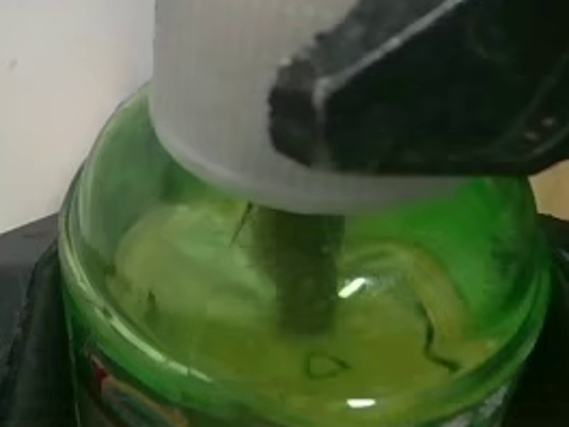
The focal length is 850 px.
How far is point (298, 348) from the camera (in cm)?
6.3
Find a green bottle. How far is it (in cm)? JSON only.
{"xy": [296, 378], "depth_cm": 6.3}
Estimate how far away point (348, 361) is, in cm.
6.3
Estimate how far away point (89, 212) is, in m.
0.073
